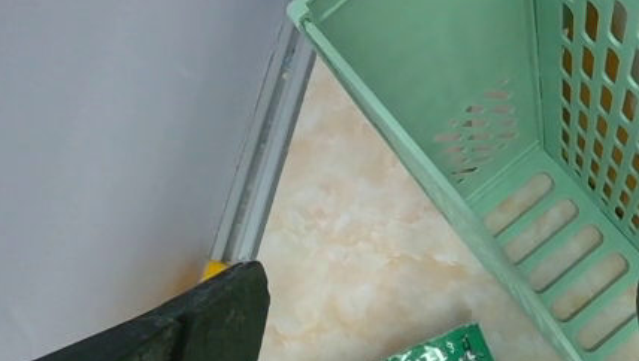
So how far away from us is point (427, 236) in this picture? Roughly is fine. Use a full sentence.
Along the camera's viewing axis, point (427, 236) is 17 inches out.

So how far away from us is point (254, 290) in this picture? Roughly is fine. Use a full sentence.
Along the camera's viewing axis, point (254, 290) is 6 inches out.

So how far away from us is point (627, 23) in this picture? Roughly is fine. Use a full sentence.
Along the camera's viewing axis, point (627, 23) is 7 inches out.

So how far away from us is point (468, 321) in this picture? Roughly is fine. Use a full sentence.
Along the camera's viewing axis, point (468, 321) is 16 inches out.

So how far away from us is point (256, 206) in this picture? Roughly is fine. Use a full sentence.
Along the camera's viewing axis, point (256, 206) is 20 inches out.

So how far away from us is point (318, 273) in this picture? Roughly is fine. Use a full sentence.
Along the camera's viewing axis, point (318, 273) is 18 inches out.

